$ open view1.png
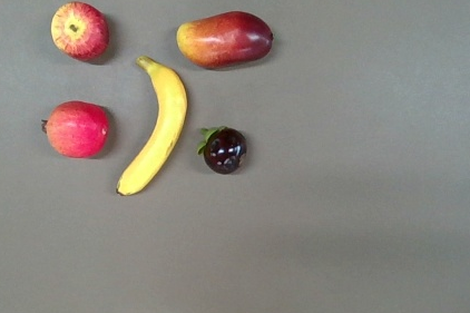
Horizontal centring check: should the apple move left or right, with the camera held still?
right
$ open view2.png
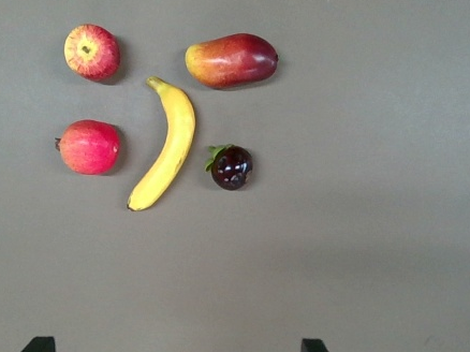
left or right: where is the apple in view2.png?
left
